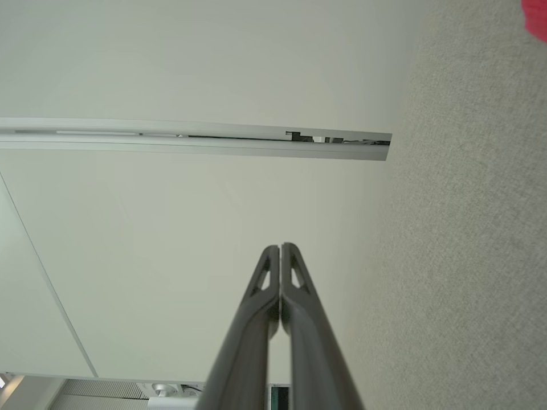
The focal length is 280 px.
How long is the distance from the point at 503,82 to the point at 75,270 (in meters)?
0.822

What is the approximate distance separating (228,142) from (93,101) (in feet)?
0.788

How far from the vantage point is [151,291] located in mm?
682

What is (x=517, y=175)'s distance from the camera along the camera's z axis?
16.3 cm

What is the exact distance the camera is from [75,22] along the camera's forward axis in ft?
1.400

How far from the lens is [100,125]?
0.494 metres

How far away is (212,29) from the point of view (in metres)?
0.426

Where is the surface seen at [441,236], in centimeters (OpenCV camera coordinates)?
(14.4, 2.7, 23.9)

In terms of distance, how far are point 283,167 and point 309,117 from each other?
0.328 feet

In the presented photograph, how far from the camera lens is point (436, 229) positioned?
0.247 meters

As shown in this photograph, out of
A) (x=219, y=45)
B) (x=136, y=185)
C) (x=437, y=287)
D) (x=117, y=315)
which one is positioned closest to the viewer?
(x=437, y=287)

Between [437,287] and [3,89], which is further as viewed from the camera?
[3,89]

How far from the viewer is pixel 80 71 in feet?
1.507

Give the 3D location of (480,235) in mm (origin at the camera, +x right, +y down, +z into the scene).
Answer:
(142, 21, 191)

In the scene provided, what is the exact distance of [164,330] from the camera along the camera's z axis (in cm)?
74.6

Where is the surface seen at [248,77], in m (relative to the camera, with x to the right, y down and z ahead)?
(-0.040, -0.206, 0.453)

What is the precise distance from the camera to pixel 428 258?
25.8 centimetres

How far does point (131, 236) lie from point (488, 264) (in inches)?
24.31

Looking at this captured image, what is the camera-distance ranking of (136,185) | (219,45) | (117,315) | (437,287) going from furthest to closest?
(117,315) > (136,185) > (219,45) > (437,287)

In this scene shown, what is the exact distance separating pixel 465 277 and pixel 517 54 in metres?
0.152

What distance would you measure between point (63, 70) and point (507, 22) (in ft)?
1.925

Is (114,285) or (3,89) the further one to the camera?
(114,285)

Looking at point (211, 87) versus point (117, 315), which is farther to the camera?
point (117, 315)
